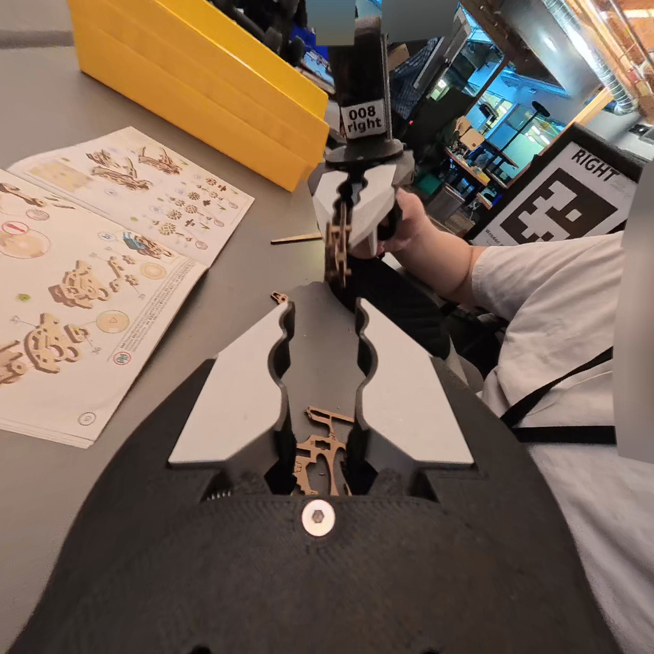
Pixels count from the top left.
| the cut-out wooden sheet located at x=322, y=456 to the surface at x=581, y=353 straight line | 303 millimetres |
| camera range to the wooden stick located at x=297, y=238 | 335 millimetres |
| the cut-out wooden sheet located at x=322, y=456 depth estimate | 188 millimetres |
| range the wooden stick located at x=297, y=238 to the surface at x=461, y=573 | 331 millimetres |
